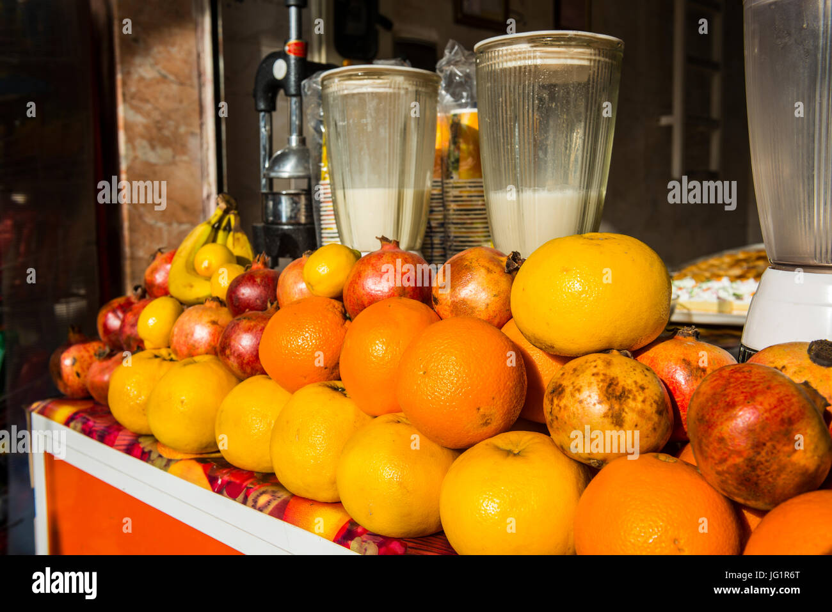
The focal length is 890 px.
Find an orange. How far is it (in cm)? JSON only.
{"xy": [655, 511], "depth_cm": 52.0}
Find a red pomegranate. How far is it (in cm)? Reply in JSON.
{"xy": [682, 369], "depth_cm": 61.3}
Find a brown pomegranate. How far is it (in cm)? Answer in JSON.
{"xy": [607, 407], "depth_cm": 56.2}
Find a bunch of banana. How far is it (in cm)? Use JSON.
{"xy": [200, 237], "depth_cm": 109.3}
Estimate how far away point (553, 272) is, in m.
0.616
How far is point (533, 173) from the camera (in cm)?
78.7
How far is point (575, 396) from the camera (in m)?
0.574
